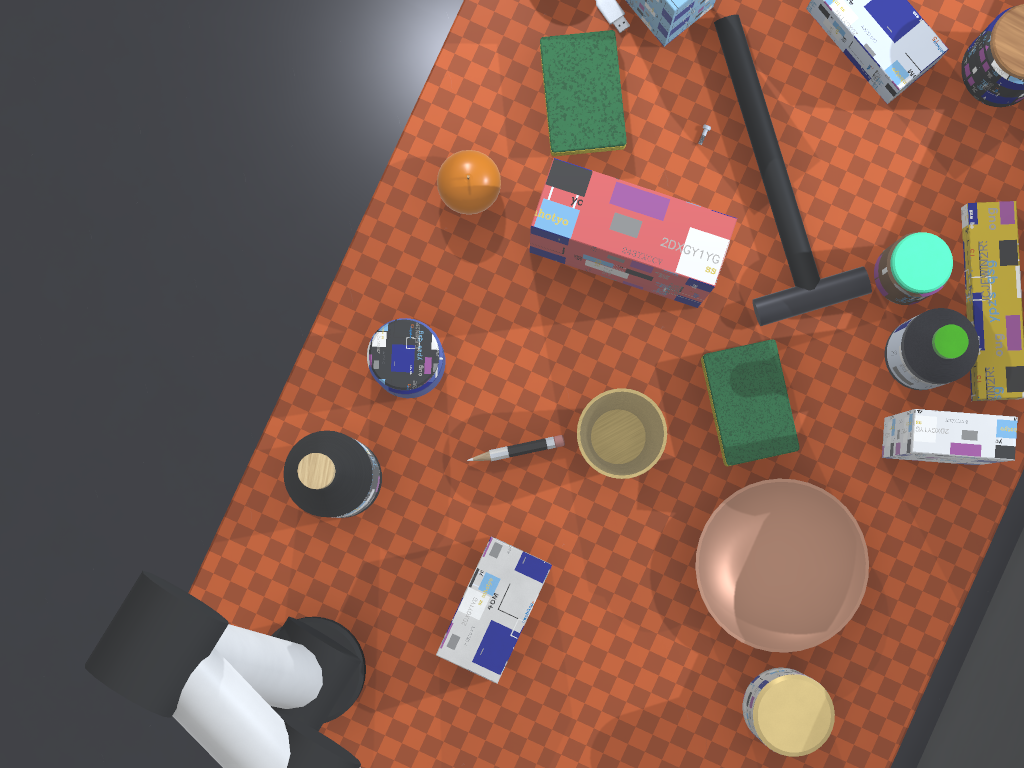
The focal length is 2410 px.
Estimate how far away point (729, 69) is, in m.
2.30
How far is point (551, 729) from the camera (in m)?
2.28
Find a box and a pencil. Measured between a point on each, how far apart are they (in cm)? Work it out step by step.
Box: at (494, 609), depth: about 220.9 cm
Pencil: at (521, 449), depth: about 229.0 cm
Offset across the image: about 14.7 cm
Depth offset = 229.0 - 220.9 = 8.1 cm
Distance = sqrt(offset across the image^2 + depth offset^2) = sqrt(14.7^2 + 8.1^2) = 16.8 cm
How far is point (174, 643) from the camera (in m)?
1.78
